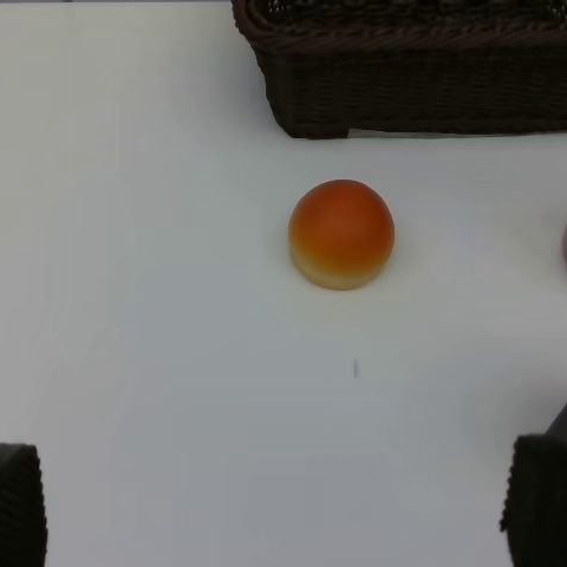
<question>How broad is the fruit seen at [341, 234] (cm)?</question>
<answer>6.4 cm</answer>
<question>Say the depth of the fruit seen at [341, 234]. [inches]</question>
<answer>16.7 in</answer>
